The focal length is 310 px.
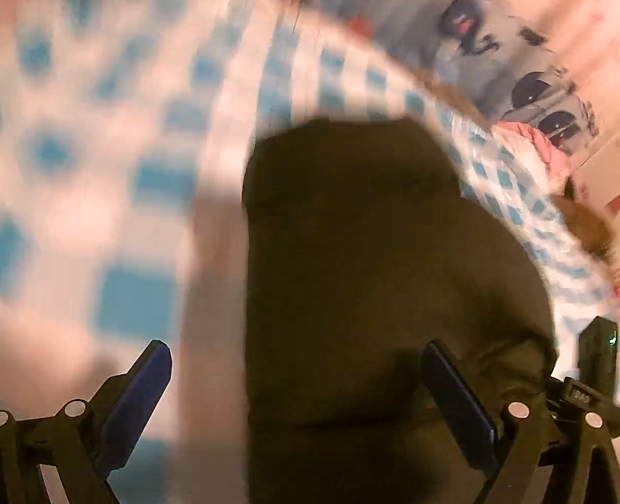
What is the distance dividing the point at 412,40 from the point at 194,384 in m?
1.088

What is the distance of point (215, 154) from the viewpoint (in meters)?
0.323

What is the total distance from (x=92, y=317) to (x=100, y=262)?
0.146ft

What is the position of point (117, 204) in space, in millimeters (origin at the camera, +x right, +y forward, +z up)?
(-162, 227, 41)

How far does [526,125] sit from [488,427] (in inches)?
62.35

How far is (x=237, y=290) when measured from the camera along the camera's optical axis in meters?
0.243

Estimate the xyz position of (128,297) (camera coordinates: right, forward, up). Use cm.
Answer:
(-12.9, 19.4, -3.2)

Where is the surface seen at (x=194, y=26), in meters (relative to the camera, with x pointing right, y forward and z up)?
(-0.183, 0.391, 0.373)

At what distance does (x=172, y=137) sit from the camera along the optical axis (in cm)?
30.3

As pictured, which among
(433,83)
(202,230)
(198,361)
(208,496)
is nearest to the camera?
(208,496)

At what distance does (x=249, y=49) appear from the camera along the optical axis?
1.531 ft

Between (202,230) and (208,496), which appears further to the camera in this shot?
(202,230)

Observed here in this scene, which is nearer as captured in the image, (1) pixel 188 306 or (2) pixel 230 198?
(1) pixel 188 306

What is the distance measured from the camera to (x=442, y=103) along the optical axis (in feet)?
2.465

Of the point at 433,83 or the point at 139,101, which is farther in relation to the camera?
the point at 433,83

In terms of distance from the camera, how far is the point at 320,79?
1.821ft

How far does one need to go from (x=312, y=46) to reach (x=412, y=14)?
1.593 feet

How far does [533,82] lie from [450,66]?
41.4 cm

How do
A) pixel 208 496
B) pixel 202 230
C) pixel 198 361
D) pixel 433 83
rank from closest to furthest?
pixel 208 496 → pixel 198 361 → pixel 202 230 → pixel 433 83

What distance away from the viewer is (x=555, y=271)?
0.718 meters

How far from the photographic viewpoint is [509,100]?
0.926 m

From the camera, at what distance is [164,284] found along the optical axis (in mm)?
215

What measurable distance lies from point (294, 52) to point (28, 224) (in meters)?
0.564
